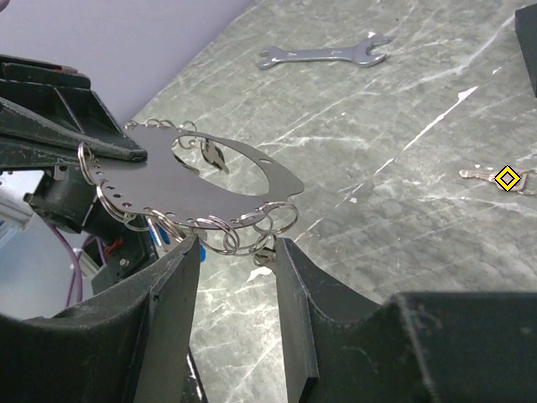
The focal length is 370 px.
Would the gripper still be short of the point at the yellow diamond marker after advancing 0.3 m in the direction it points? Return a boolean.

false

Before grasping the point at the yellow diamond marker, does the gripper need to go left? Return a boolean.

false

